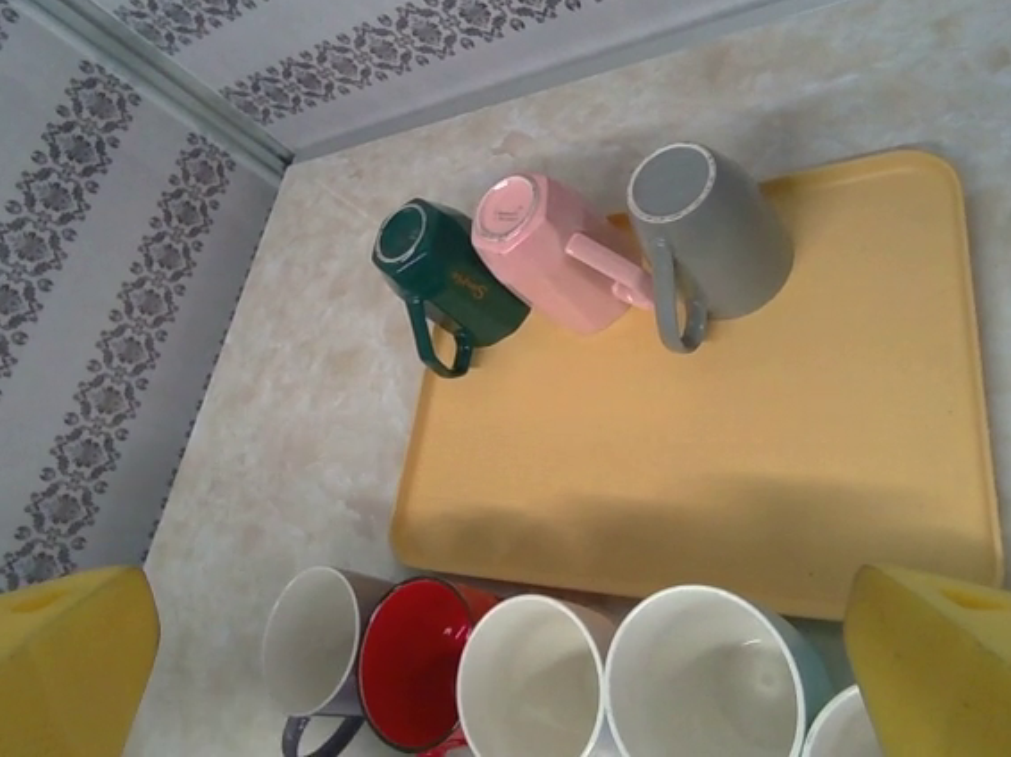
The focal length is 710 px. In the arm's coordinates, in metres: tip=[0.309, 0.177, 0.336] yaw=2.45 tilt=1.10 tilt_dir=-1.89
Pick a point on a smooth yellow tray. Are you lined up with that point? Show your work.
Smooth yellow tray: at (783, 418)
Where the gripper would land if it went straight down: (904, 702)
Offset right in the picture ≈ -0.024 m
Offset up in the picture ≈ 0.146 m
Picture right, in the arm's axes = (cos(yaw), sin(yaw)) = (cos(2.45), sin(2.45)) = (-0.770, 0.638)
Picture up, in the arm's axes = (-sin(yaw), cos(yaw)) = (-0.638, -0.770)
Move = offset right × picture right + offset up × picture up = -0.024 × (-0.770, 0.638) + 0.146 × (-0.638, -0.770) = (-0.075, -0.128) m
New position = tip + move = (0.309, 0.177) + (-0.075, -0.128) = (0.234, 0.049) m
Distance to move = √((-0.075)² + (-0.128)²) = 0.148 m
Lined up (within 0.02 m)? 0.148 ≥ 0.02, so no
